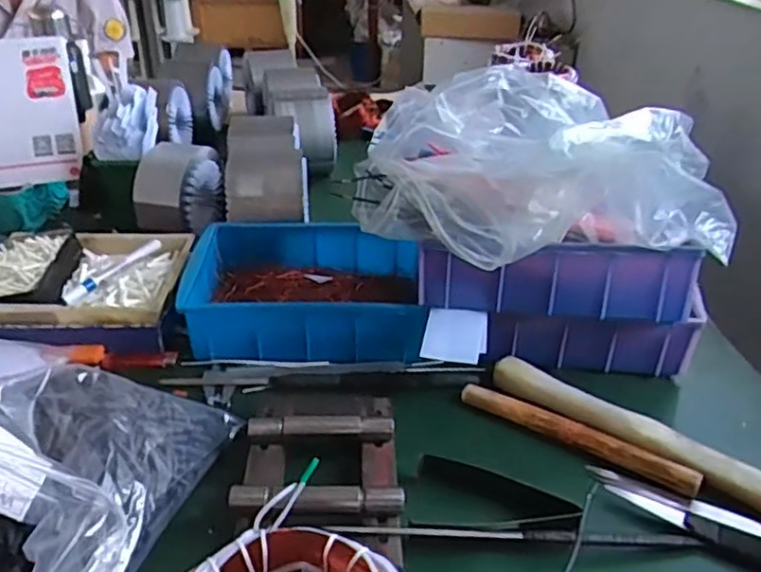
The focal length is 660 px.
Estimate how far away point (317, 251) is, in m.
0.784
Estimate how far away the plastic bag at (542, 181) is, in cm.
60.4
